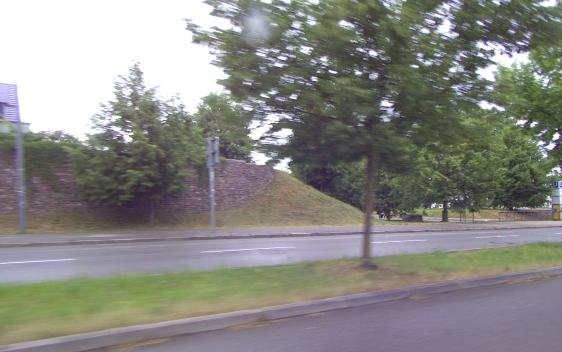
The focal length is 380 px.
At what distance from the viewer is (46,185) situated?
56.2 ft

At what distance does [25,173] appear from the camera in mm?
16662

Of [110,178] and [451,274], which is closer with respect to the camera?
[451,274]

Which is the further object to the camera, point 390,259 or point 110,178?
point 110,178

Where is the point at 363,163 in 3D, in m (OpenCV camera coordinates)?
(1.57, -0.23, 7.34)

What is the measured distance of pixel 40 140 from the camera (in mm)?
16935

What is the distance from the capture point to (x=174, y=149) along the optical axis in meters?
16.8

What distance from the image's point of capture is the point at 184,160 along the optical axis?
16.9 meters

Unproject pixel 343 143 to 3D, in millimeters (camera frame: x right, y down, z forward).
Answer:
(967, -475, 5986)

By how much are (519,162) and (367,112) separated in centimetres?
3889

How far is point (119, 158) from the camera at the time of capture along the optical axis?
53.9 ft

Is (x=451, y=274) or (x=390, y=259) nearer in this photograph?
(x=451, y=274)

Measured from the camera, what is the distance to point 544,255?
9052mm

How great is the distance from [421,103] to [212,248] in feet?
23.5

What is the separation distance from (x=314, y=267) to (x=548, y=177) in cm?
3927

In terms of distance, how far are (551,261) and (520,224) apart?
17.3 m

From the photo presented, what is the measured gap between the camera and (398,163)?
26.4 ft

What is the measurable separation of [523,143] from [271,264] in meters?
39.8

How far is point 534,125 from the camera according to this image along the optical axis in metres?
12.6

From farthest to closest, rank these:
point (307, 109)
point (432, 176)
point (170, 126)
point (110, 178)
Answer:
point (432, 176) → point (170, 126) → point (110, 178) → point (307, 109)

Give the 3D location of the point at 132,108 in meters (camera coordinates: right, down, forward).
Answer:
(-6.38, -2.78, 16.80)

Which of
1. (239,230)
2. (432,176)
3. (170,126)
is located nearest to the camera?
(239,230)

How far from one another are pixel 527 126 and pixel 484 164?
15105mm
